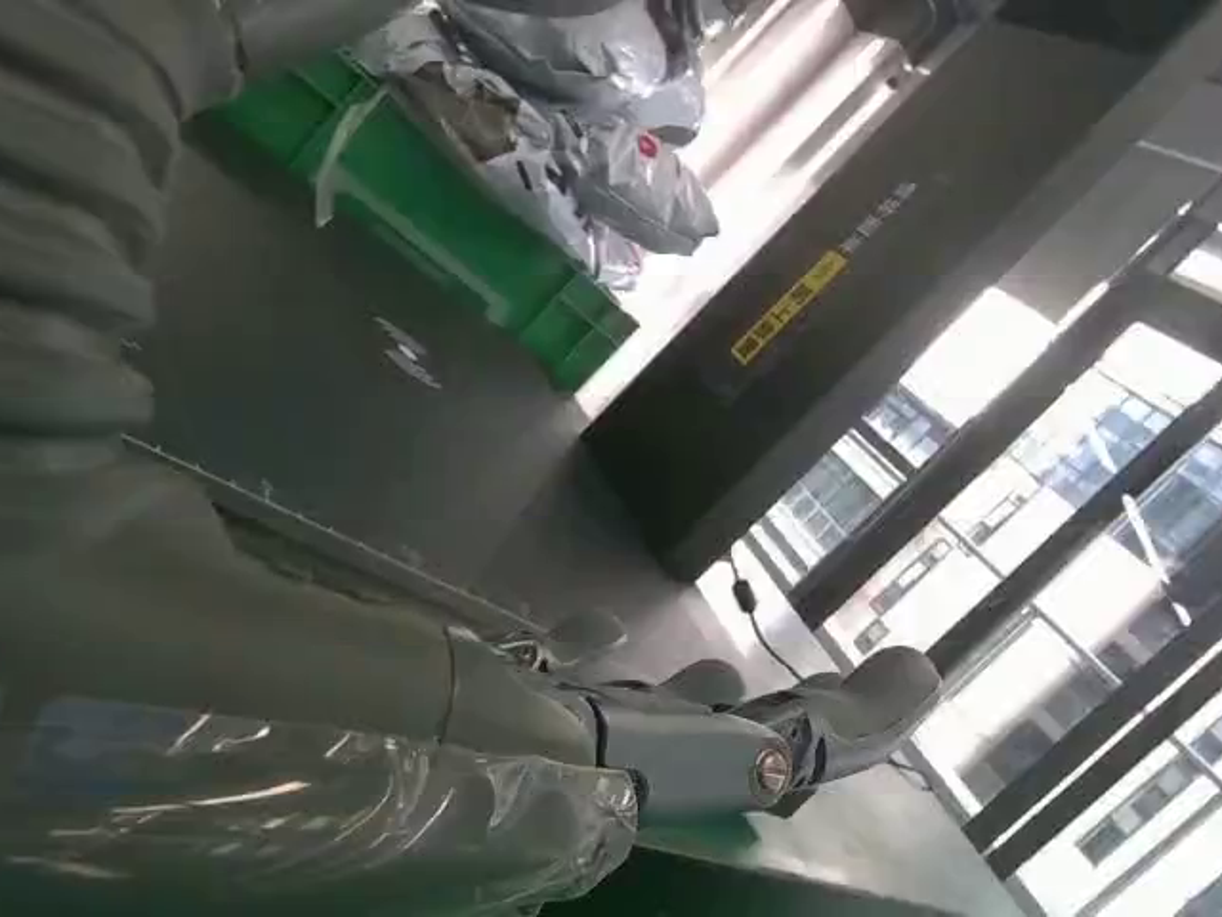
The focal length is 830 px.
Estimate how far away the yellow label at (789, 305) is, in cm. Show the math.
Actual size: about 9.2 cm
Endpoints: (736, 360), (841, 254)
Size in pixels = sqrt((841 - 736)^2 + (360 - 254)^2) = 149 px
Depth = focal length * actual size / size in pixels = 830 * 9.2 / 149 = 51.2 cm
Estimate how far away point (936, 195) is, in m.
0.49
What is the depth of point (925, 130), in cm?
52.2
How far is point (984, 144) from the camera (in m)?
0.49
